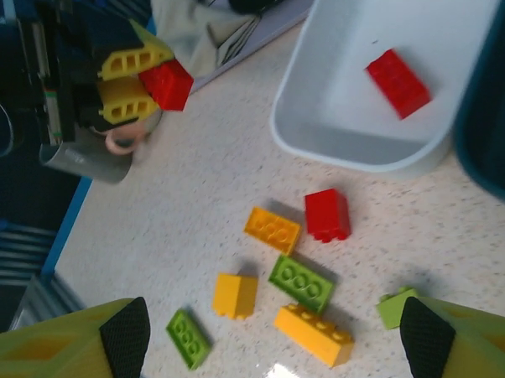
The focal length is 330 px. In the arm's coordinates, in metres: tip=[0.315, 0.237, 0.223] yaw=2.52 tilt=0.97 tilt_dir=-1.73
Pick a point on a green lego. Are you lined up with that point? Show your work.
Green lego: at (390, 307)
Where the gripper would land if lowered straight down: (420, 317)
Gap right in the image: about -0.014 m
Gap up in the image: about 0.008 m
Image right, in the arm's axes = (cos(yaw), sin(yaw)) = (cos(2.52), sin(2.52)) = (-0.813, 0.582)
Image up, in the arm's axes = (-sin(yaw), cos(yaw)) = (-0.582, -0.813)
Move = gap right * image right + gap up * image up = -0.014 * (-0.813, 0.582) + 0.008 * (-0.582, -0.813) = (0.007, -0.015) m
Goal = tip + move = (0.315, 0.237) + (0.007, -0.015) = (0.322, 0.222) m
Distance to move = sqrt(0.007^2 + (-0.015)^2) = 0.017 m
Lined up (within 0.02 m)? 0.017 < 0.02, so yes
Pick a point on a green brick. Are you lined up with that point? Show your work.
Green brick: at (310, 289)
Where the gripper would land if lowered straight down: (420, 317)
Gap right in the image: about -0.090 m
Gap up in the image: about 0.026 m
Image right, in the arm's axes = (cos(yaw), sin(yaw)) = (cos(2.52), sin(2.52)) = (-0.813, 0.582)
Image up, in the arm's axes = (-sin(yaw), cos(yaw)) = (-0.582, -0.813)
Move = gap right * image right + gap up * image up = -0.090 * (-0.813, 0.582) + 0.026 * (-0.582, -0.813) = (0.058, -0.074) m
Goal = tip + move = (0.315, 0.237) + (0.058, -0.074) = (0.373, 0.163) m
Distance to move = sqrt(0.058^2 + (-0.074)^2) = 0.094 m
Lined up (within 0.02 m)? 0.094 >= 0.02, so no
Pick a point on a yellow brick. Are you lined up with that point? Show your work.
Yellow brick: at (330, 344)
Where the gripper would land if lowered straight down: (420, 317)
Gap right in the image: about -0.065 m
Gap up in the image: about -0.019 m
Image right, in the arm's axes = (cos(yaw), sin(yaw)) = (cos(2.52), sin(2.52)) = (-0.813, 0.582)
Image up, in the arm's axes = (-sin(yaw), cos(yaw)) = (-0.582, -0.813)
Move = gap right * image right + gap up * image up = -0.065 * (-0.813, 0.582) + (-0.019) * (-0.582, -0.813) = (0.064, -0.022) m
Goal = tip + move = (0.315, 0.237) + (0.064, -0.022) = (0.379, 0.215) m
Distance to move = sqrt(0.064^2 + (-0.022)^2) = 0.068 m
Lined up (within 0.02 m)? 0.068 >= 0.02, so no
